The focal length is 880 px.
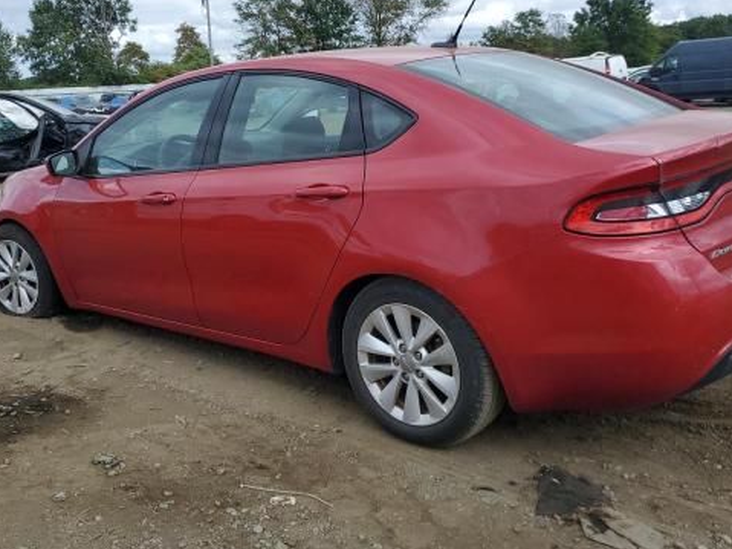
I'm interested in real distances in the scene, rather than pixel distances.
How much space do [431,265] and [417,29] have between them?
62.4 meters

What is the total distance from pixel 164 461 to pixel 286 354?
0.74 metres

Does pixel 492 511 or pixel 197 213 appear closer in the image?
pixel 492 511

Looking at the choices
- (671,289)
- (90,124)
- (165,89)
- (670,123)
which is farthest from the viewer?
(90,124)

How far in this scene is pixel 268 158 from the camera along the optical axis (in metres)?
3.80

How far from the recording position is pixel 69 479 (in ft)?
10.8

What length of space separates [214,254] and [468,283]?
1.37 m

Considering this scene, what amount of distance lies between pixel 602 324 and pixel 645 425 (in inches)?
35.8

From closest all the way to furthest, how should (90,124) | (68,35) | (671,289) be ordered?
(671,289) → (90,124) → (68,35)

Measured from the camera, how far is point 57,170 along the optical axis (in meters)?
4.85

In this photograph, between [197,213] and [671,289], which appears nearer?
[671,289]

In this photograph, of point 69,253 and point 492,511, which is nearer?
point 492,511

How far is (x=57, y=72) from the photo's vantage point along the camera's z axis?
6144cm

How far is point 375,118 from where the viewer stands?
11.4 feet

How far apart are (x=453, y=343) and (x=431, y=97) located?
3.11 feet

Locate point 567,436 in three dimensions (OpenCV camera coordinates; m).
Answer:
(0.81, 0.65, 3.53)

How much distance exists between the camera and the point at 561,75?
397 cm

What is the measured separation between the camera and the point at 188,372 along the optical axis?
14.3ft

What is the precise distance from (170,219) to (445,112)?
5.01ft

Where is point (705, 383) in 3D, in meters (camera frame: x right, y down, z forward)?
(1.14, 0.37, 2.98)

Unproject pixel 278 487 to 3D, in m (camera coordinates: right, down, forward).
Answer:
(-0.32, 0.77, 3.20)

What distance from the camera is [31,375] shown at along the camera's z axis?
14.4 feet

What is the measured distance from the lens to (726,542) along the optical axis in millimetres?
2768
